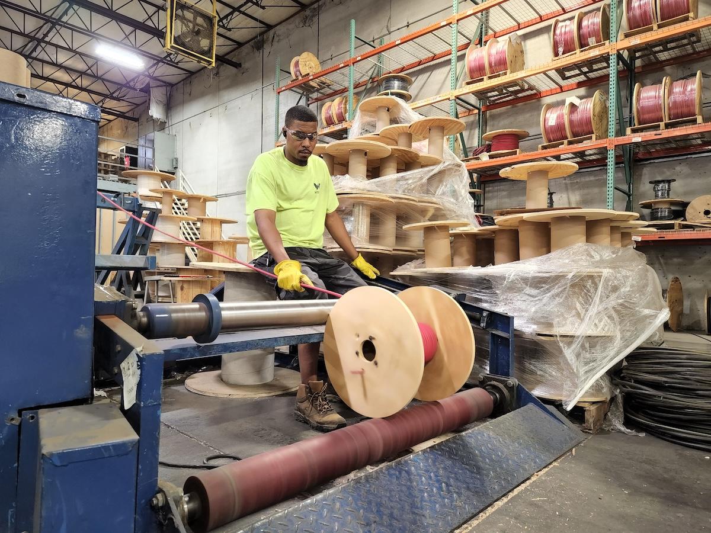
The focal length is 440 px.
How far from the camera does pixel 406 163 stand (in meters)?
4.67

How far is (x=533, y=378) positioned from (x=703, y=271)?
3.96 m

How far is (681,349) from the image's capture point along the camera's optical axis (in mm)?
3146

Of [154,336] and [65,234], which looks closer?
[65,234]

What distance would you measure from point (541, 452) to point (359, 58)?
279 inches

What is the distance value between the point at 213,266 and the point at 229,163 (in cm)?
977

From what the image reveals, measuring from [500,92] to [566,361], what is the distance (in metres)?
5.16

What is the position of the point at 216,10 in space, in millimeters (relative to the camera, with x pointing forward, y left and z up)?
(9906, 3151, 5811)

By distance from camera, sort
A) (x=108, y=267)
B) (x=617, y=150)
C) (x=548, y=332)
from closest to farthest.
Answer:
(x=108, y=267) < (x=548, y=332) < (x=617, y=150)

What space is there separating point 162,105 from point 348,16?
28.7 feet

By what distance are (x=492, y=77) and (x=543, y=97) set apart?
3.66 feet

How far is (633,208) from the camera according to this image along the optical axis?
19.4 feet

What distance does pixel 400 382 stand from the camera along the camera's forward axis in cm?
149

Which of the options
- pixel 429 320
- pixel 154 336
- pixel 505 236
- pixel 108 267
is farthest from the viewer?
pixel 505 236

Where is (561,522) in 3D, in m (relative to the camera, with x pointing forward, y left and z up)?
(1.67, -0.79, -0.98)

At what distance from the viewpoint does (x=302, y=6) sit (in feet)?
34.8

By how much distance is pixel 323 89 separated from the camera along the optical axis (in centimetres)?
955

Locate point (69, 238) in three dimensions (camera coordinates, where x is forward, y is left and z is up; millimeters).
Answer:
(1022, 669, 64)

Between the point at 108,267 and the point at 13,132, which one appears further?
the point at 108,267

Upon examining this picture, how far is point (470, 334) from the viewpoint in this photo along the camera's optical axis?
170cm

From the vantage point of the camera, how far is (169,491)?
104 centimetres

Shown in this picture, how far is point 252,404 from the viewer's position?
9.70 feet

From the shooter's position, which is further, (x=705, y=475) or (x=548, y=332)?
(x=548, y=332)
